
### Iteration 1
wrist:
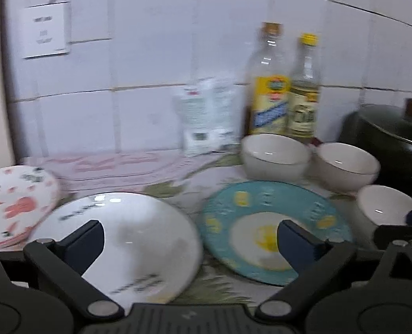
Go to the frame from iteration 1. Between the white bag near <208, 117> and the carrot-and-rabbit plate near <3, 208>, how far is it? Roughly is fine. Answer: ~393 mm

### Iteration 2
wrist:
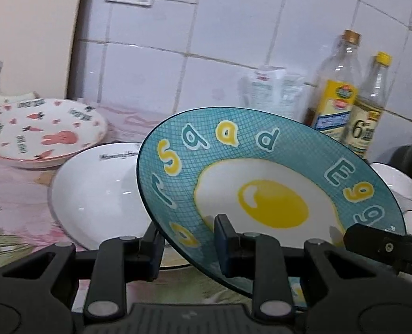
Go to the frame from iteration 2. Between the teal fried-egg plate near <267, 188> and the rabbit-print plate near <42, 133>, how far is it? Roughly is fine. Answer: ~348 mm

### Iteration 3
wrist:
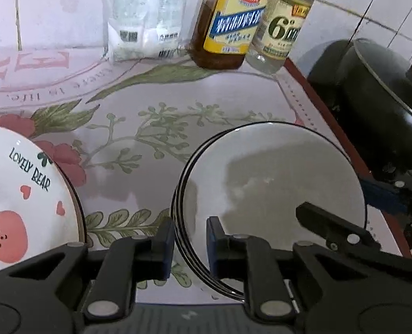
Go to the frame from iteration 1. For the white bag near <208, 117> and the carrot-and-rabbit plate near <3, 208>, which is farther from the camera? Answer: The white bag
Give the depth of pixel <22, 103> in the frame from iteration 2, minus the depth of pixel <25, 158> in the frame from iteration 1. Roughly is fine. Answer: -89 mm

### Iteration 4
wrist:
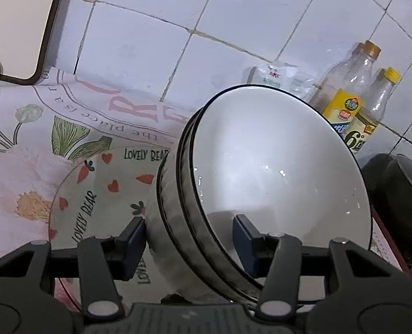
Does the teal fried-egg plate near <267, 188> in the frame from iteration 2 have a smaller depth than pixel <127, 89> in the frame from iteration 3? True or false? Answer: True
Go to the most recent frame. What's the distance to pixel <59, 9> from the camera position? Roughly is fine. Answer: ~339 mm
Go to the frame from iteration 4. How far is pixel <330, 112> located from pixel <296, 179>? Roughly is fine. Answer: ~345 mm
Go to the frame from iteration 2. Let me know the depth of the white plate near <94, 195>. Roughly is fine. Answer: ~290 mm
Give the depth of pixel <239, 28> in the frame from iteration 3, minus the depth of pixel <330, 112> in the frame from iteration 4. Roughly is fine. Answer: -115 mm
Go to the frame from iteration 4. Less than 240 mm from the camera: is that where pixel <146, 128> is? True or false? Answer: False
